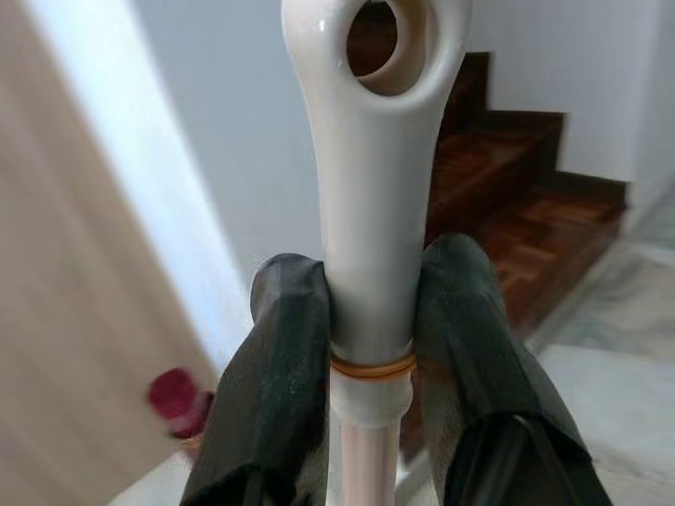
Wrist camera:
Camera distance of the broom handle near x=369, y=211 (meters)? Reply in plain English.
The distance from the camera to the broom handle near x=369, y=211 is 0.075 m.

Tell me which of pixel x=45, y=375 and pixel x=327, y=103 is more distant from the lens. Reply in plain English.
Between pixel x=45, y=375 and pixel x=327, y=103, the one lying at greater depth is pixel x=45, y=375.

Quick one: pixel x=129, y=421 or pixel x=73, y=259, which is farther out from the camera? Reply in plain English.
Depth comparison of pixel x=73, y=259 and pixel x=129, y=421: the farther is pixel x=129, y=421.

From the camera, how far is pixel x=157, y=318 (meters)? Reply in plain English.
In camera coordinates, pixel x=157, y=318 has a depth of 0.852 m.

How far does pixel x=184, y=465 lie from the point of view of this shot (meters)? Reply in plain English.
Pixel x=184, y=465 lies at roughly 0.956 m from the camera.

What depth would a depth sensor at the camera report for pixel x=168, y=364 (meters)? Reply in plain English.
Seen from the camera, pixel x=168, y=364 lies at a depth of 0.897 m.

